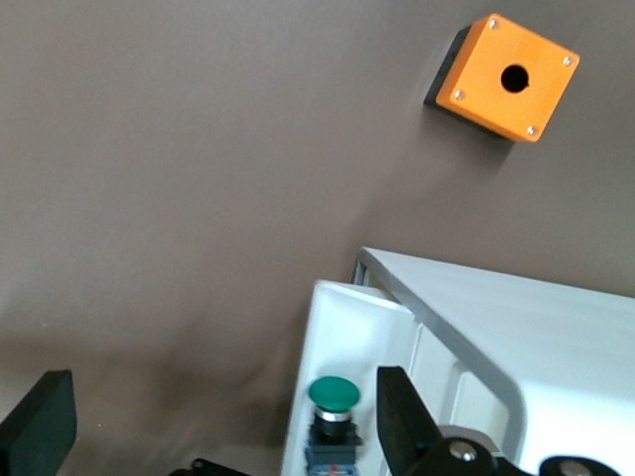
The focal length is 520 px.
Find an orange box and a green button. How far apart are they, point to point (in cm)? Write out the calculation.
Orange box: at (504, 81), depth ~ 39.1 cm
Green button: at (333, 394), depth ~ 37.6 cm
Offset across the image ~ 26.9 cm
Depth offset = 39.1 - 37.6 = 1.5 cm
Total distance = sqrt(offset across the image**2 + depth offset**2) = sqrt(26.9**2 + 1.5**2) = 26.9 cm
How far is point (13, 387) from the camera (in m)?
0.478
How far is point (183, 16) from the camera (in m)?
0.436
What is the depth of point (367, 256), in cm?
43.4
